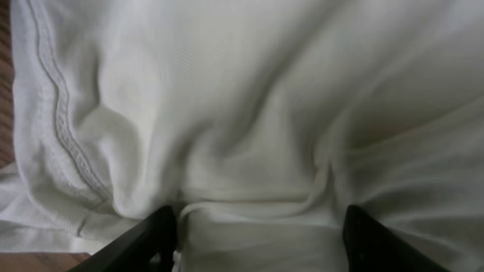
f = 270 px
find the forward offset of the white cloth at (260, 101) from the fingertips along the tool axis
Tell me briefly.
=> Approx. 1.4 centimeters.
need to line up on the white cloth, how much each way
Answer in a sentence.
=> Go 0.0 centimeters right and 4.0 centimeters up.
